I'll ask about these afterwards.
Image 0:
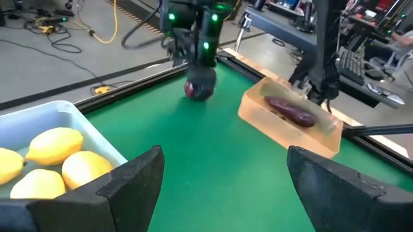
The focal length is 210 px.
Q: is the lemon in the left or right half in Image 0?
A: Left.
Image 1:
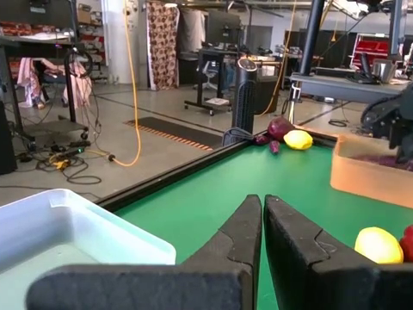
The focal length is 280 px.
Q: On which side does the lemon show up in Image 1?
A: Right.
